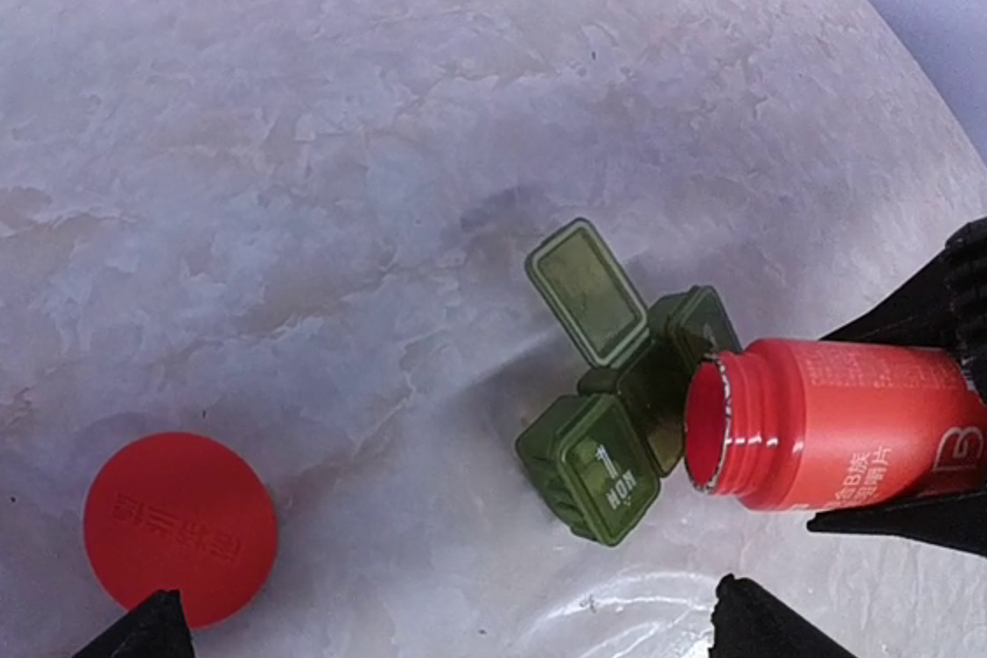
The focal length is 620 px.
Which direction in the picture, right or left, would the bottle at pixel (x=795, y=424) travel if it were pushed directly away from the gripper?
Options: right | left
right
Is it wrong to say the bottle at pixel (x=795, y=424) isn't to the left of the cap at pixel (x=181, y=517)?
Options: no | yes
no
